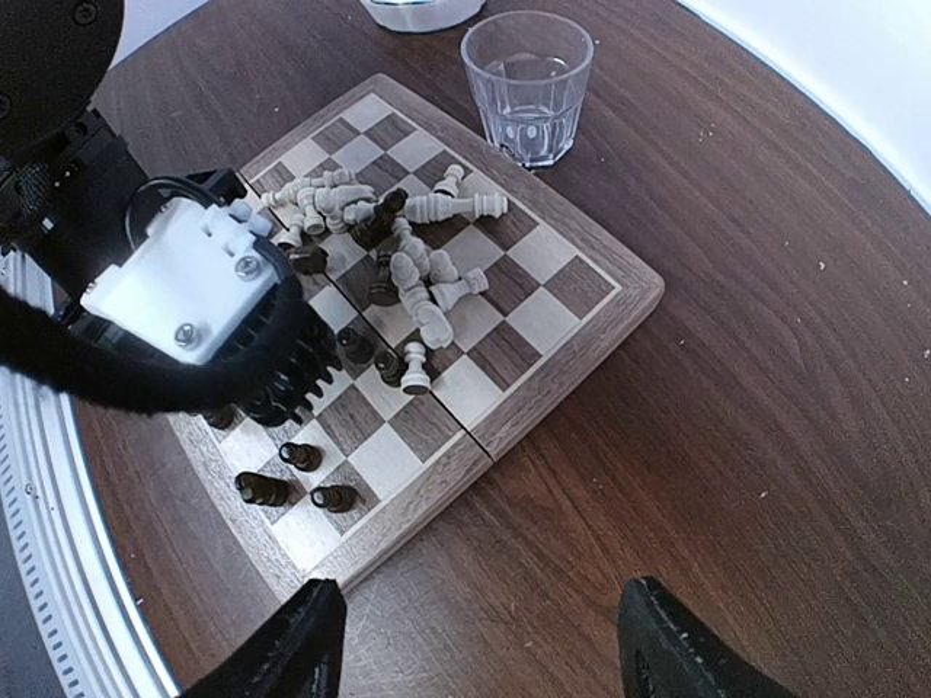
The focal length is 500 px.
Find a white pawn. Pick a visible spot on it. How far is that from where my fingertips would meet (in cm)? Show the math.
Where the fingertips would meet: at (480, 609), depth ≈ 9.2 cm
White pawn: at (415, 381), depth ≈ 25.2 cm
Forward = object depth - fingertip depth = 25.2 - 9.2 = 16.0 cm
Right of the fingertips ≈ -3.1 cm
Down from the fingertips ≈ -3.6 cm
Straight-line distance = √(forward² + right² + down²) = √(16.0² + (-3.1)² + (-3.6)²) = 16.7 cm
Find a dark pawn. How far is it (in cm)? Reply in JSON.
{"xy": [338, 498], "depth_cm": 23.6}
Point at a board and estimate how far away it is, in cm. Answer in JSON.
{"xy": [570, 291], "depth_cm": 27.8}
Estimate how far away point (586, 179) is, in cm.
33.5
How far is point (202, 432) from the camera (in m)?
0.272
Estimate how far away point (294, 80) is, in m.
0.413
